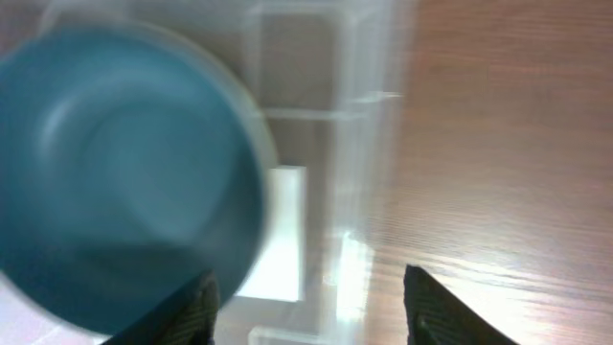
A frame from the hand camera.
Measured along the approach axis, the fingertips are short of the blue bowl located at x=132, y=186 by 15.3 cm.
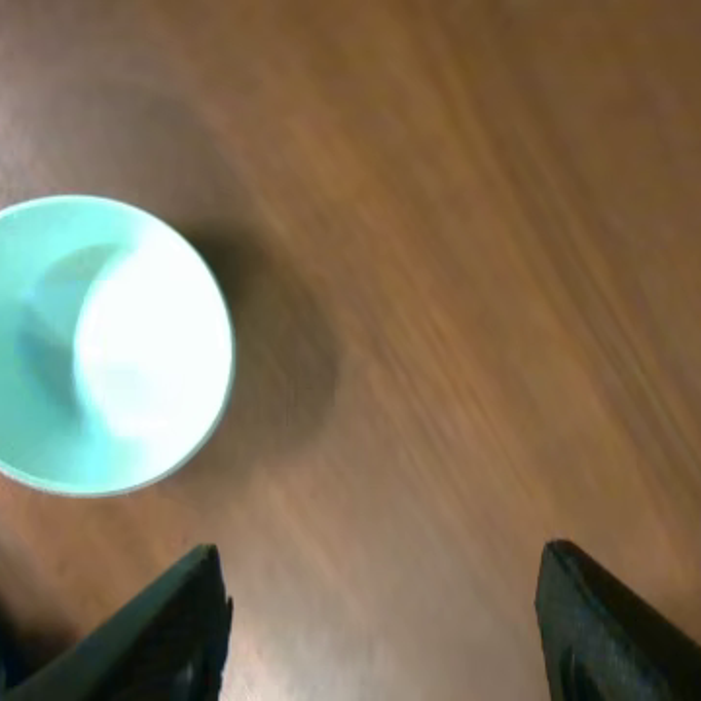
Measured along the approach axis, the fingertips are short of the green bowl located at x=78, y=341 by 18.4 cm.
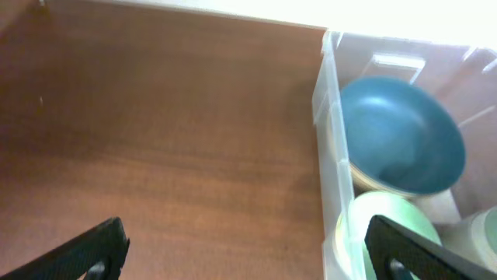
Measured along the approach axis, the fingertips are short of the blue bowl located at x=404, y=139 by 31.6 cm.
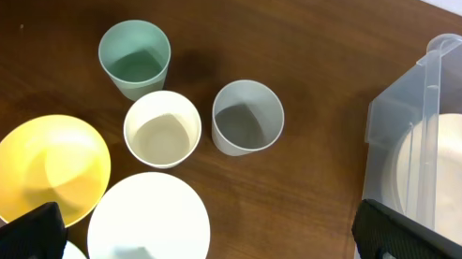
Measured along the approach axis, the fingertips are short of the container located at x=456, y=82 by 26.9 cm.
